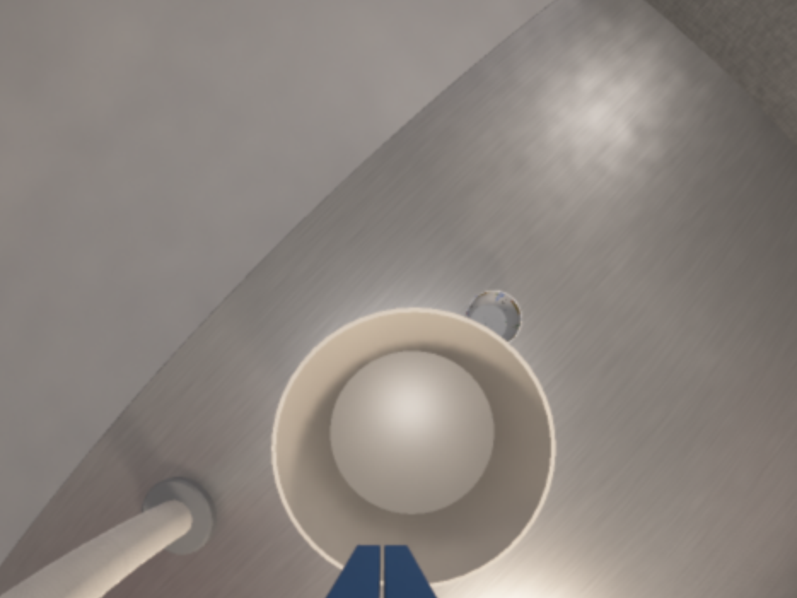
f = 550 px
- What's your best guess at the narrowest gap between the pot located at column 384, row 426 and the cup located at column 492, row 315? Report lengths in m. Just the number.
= 0.02
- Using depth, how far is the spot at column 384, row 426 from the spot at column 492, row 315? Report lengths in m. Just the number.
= 0.17
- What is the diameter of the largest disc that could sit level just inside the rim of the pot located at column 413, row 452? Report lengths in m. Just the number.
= 0.21
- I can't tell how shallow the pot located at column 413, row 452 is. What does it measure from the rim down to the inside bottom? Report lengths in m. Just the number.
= 0.18
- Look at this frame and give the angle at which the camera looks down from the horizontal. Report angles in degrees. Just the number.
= 81
